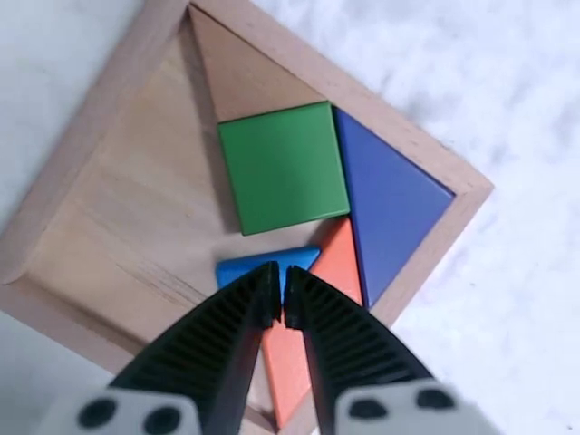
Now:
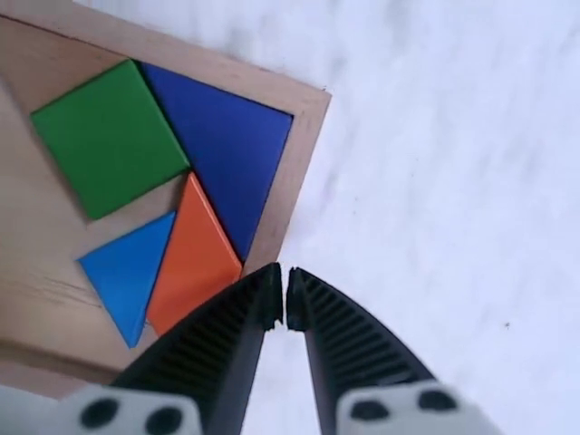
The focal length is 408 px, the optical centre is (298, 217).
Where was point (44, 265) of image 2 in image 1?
[173, 263]
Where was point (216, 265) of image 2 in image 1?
hidden
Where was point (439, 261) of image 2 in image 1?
[532, 359]
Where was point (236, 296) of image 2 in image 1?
on the gripper
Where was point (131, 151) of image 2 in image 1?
[301, 185]
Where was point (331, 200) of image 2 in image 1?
[454, 276]
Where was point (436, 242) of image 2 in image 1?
[534, 341]
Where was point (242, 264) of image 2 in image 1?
hidden
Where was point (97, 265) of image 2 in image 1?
[229, 279]
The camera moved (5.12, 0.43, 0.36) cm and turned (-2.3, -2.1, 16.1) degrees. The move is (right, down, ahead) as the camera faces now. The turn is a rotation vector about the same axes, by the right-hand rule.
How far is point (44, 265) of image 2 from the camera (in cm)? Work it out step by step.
Match in image 1: (173, 263)
Lens distortion: small
Without the rotation = (173, 263) rotated by (2.3, 2.1, -16.1) degrees = (205, 277)
Shift in x = 205 - 44 = 161 px
Pixels from centre = 205 - 298 = -93 px
Depth = (focal length * move right - pixels from centre * move ahead) / shift = (408 * 5.12 - (-93) * 0.36) / 161 = (2088.96 - (-33.48)) / 161 = 2122.44 / 161 = 13.2 cm
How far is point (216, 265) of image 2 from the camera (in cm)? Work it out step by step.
Match in image 1: hidden, so can't triangulate
Estimated depth ~ 12.8 cm
